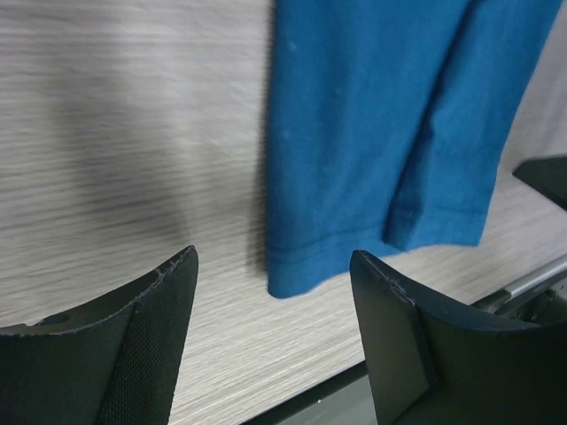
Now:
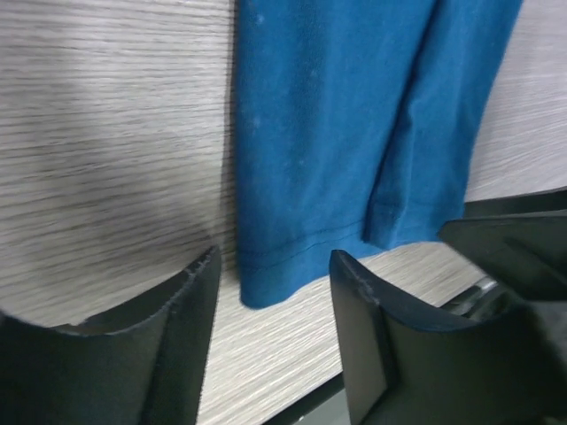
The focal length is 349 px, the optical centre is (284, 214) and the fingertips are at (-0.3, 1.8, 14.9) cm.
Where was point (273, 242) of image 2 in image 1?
[298, 240]
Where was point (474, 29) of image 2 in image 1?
[504, 42]
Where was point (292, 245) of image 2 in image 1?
[316, 243]
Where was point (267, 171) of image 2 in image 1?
[294, 177]
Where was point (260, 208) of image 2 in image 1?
[287, 209]
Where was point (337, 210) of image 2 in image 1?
[359, 213]
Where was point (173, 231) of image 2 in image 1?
[210, 227]
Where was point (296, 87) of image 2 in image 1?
[322, 103]
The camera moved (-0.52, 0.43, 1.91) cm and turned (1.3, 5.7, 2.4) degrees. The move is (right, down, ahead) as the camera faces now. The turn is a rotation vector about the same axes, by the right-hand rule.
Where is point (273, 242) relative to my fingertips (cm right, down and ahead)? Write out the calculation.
Match in image 1: (298, 240)
Lens distortion: small, but the point shifts too little to triangulate reliably
Estimated depth ~ 15.6 cm
Right of the camera = (x - centre x) * depth / focal length = (273 - 284) * 15.6 / 349 = -0.5 cm
Down from the camera = (y - centre y) * depth / focal length = (242 - 214) * 15.6 / 349 = 1.3 cm
From the fingertips = (right, down, depth) - fingertips = (-0.5, 1.3, 15.6) - (-0.3, 1.8, 14.9) = (-0.2, -0.5, 0.7) cm
Would closing now pinch that exact spot? maybe
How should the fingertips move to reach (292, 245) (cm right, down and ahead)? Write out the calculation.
Match in image 1: (316, 243)
Lens distortion: small
With the camera's turn undone = (316, 243) rotated by (-1.3, -5.7, -2.4) degrees = (283, 250)
Parallax in x = 283 - 292 = -9 px, too small to triangulate
Estimated depth ~ 16.5 cm
Right of the camera = (x - centre x) * depth / focal length = (292 - 284) * 16.5 / 349 = 0.4 cm
Down from the camera = (y - centre y) * depth / focal length = (245 - 214) * 16.5 / 349 = 1.5 cm
From the fingertips = (right, down, depth) - fingertips = (0.4, 1.5, 16.5) - (-0.3, 1.8, 14.9) = (0.7, -0.3, 1.6) cm
Would closing now pinch that exact spot? maybe
